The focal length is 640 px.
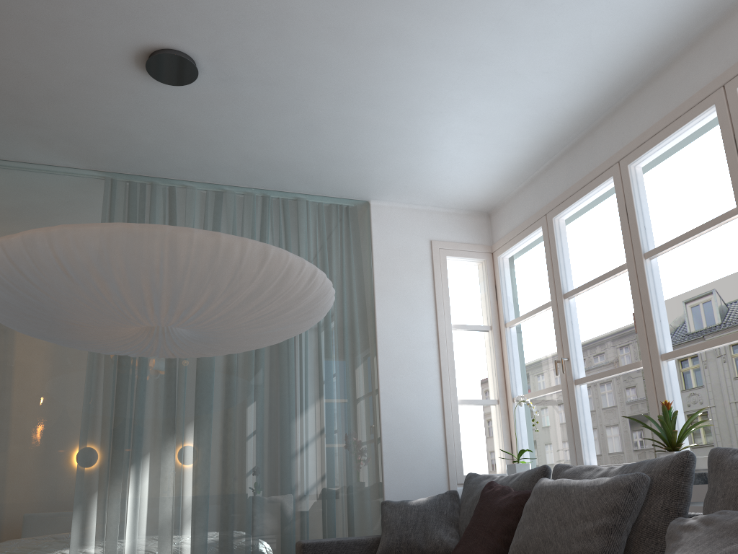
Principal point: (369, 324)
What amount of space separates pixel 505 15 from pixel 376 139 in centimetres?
112

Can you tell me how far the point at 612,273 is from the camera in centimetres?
349

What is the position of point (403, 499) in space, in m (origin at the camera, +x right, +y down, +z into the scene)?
(0.22, 1.10, 4.02)

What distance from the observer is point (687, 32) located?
2.96m

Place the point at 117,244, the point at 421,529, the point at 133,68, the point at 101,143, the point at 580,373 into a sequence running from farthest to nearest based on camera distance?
the point at 580,373, the point at 101,143, the point at 421,529, the point at 133,68, the point at 117,244

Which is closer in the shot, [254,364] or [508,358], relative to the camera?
[254,364]

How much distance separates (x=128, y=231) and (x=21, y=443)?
2017 mm

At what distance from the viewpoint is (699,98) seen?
2.96m

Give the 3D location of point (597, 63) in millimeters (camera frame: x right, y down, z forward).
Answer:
(1128, -1290, 3152)

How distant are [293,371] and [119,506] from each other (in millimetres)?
1248

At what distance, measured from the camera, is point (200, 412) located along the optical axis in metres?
3.76

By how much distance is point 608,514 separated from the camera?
7.44 ft

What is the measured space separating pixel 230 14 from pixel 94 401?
218 centimetres

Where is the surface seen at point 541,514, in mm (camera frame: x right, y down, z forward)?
(706, 775, 2606)

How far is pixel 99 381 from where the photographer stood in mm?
3626

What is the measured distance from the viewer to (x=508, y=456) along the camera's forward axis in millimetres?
4331

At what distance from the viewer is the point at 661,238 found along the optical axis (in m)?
26.5

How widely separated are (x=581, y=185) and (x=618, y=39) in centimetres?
93

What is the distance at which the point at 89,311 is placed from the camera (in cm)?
229

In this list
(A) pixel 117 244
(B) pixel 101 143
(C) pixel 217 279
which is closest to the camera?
(A) pixel 117 244

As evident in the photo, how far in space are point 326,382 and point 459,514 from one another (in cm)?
116

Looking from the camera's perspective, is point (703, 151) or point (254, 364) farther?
point (703, 151)
